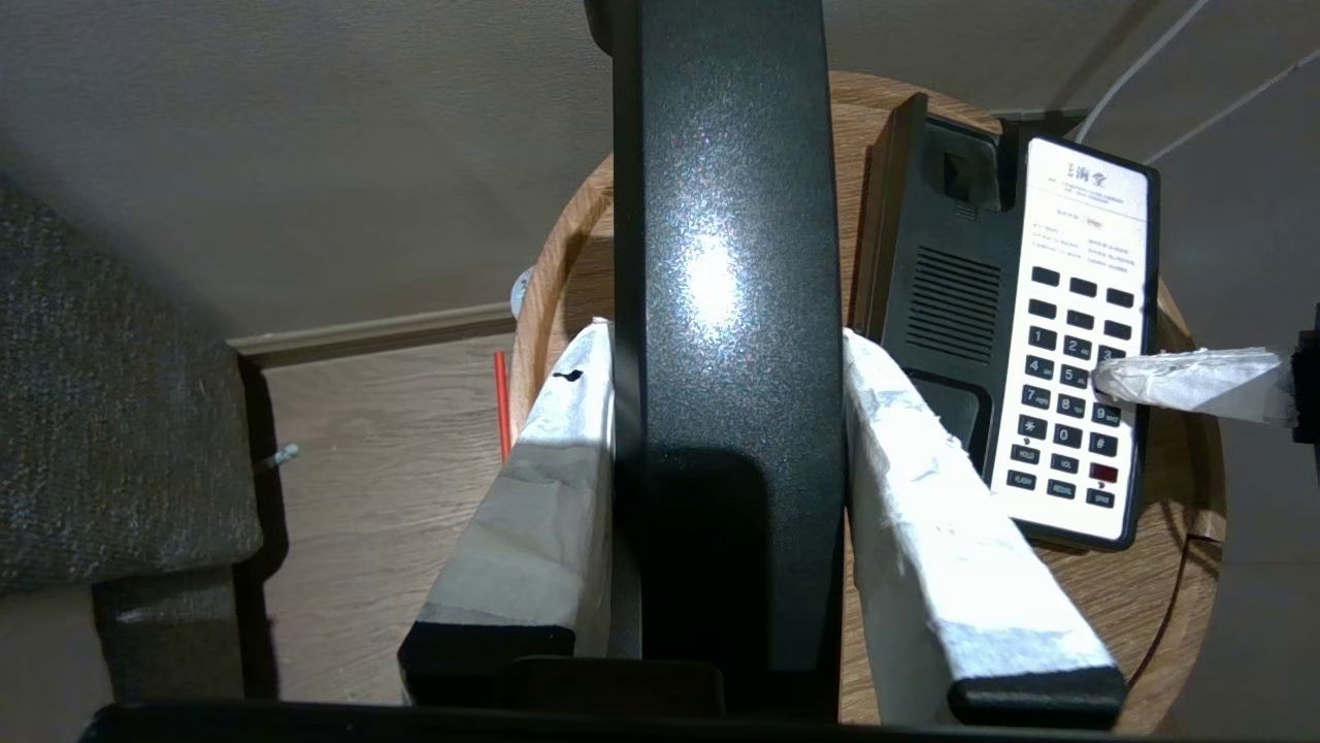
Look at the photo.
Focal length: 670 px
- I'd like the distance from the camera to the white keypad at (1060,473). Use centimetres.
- approx. 32.3 cm
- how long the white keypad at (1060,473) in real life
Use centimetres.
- approx. 19.4 cm
